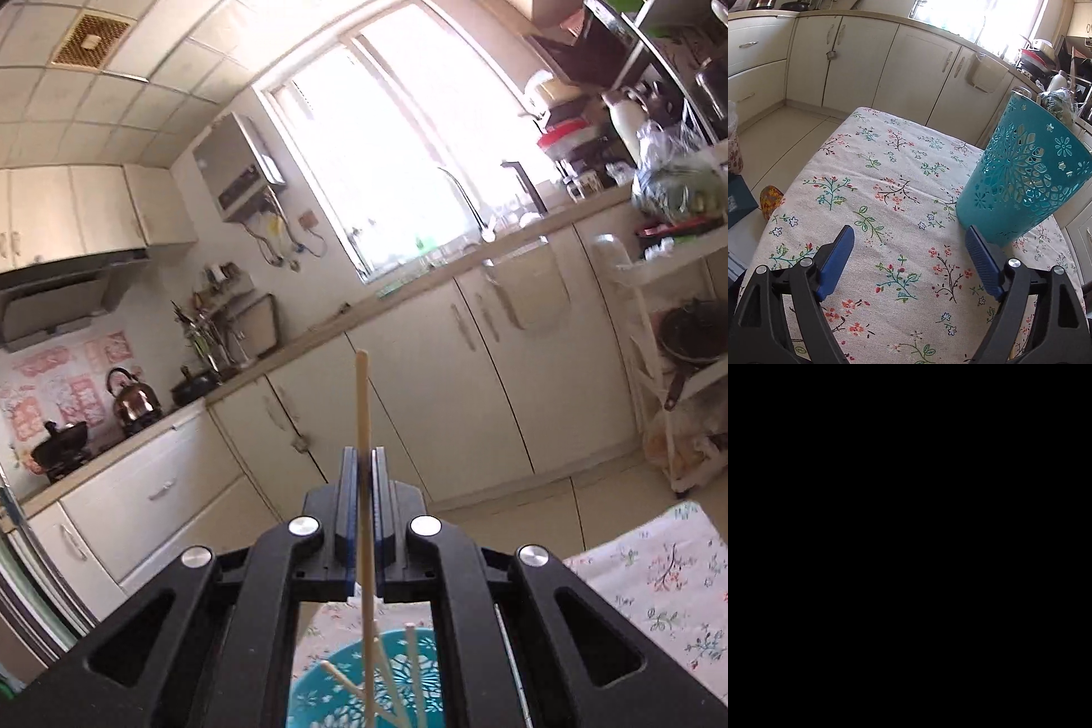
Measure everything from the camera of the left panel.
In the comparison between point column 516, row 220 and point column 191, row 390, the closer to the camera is point column 516, row 220.
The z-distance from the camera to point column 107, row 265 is 1.18 m.
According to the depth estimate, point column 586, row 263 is 0.77 m from the camera.
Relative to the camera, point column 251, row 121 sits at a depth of 1.42 m.
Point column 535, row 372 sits 0.91 m from the camera.
